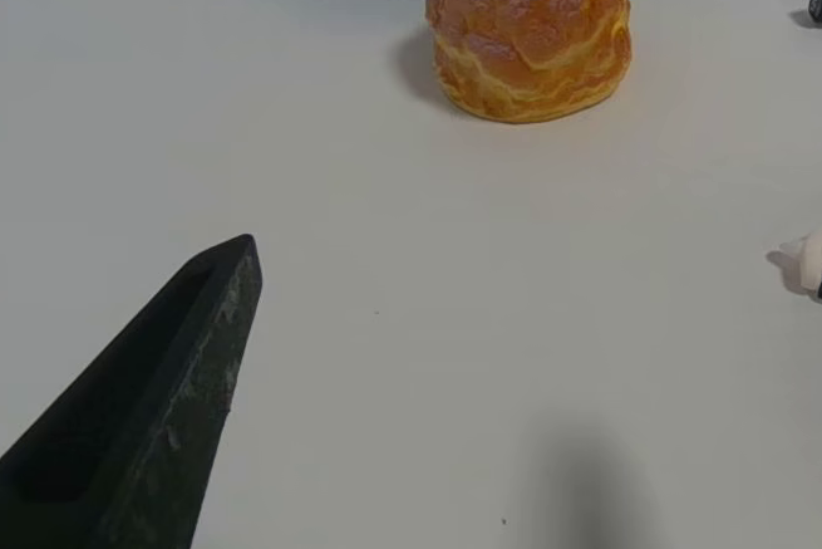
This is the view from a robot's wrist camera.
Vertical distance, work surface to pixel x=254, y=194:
0 cm
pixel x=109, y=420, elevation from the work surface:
10 cm
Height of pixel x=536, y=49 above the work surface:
3 cm
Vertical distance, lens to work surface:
17 cm
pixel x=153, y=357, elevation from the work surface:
10 cm
